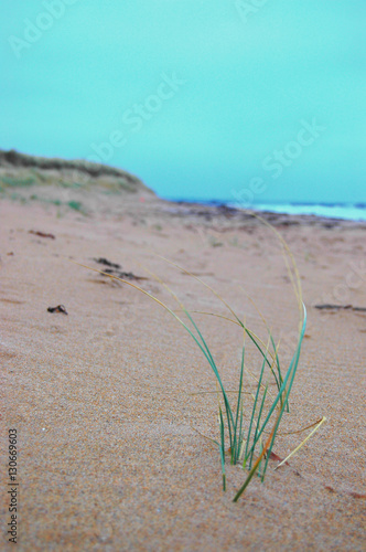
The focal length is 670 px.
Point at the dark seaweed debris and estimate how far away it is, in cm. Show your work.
Position in the image: (116, 269)
Opposite edges: (94, 258), (147, 278)
Size in pixels = √((147 - 94)² + (278 - 258)²) = 57 px
True size ≈ 25.0 cm
Depth = focal length · true size / size in pixels = 670 · 25.0 / 57 = 293.9 cm
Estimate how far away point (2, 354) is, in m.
1.88
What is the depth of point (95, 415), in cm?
167.0
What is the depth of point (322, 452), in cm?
161.9
